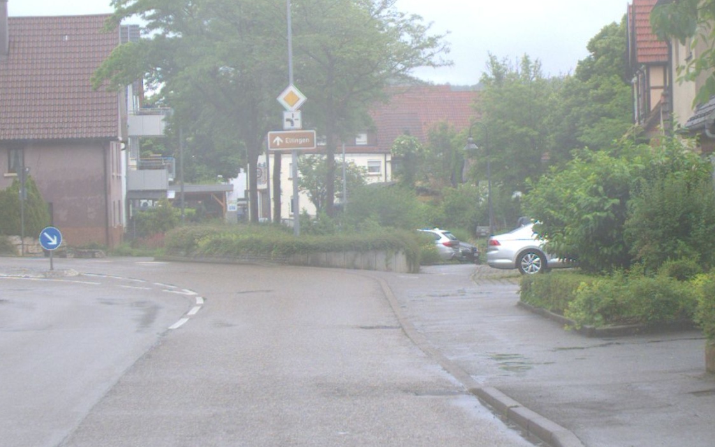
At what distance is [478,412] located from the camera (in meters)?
17.4

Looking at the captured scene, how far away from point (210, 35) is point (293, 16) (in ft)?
9.12

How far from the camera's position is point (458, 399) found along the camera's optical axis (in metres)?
19.0

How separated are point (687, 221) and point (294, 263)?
3138 cm

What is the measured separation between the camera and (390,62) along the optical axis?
60765 mm

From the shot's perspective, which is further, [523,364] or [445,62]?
[445,62]

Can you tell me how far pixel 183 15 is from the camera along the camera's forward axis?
215 ft

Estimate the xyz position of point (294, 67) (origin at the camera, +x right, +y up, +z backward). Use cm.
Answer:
(-182, 452, -6385)

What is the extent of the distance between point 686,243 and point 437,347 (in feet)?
13.2

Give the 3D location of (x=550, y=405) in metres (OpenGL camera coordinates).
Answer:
(1.51, -1.42, -17.08)

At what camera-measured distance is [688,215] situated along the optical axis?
91.7 ft

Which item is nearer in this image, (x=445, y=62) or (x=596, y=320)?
(x=596, y=320)

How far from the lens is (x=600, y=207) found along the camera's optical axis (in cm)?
2942

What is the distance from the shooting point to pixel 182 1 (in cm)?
6467

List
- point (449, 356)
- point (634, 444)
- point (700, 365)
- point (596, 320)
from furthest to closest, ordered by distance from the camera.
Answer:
1. point (596, 320)
2. point (449, 356)
3. point (700, 365)
4. point (634, 444)

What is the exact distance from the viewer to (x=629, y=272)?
29.9m

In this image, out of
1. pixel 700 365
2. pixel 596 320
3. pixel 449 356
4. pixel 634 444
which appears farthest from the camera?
pixel 596 320

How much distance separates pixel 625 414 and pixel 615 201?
42.2ft

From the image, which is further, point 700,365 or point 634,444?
point 700,365

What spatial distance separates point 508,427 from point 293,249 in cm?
4331

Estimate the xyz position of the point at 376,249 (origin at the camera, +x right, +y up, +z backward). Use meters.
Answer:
(0.52, -0.68, -58.92)

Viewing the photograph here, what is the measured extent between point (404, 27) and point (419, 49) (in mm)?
785

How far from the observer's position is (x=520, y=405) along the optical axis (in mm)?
17165
